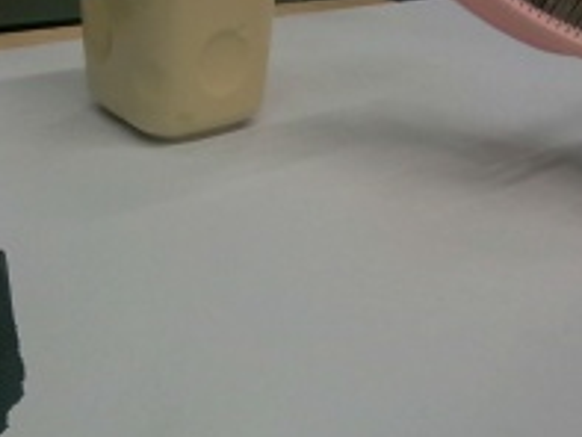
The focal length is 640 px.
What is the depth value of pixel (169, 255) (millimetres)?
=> 254
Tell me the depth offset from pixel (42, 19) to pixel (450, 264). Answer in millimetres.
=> -1521
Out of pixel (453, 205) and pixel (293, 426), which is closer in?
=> pixel (293, 426)
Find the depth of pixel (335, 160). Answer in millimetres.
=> 347
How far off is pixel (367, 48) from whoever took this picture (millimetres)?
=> 536
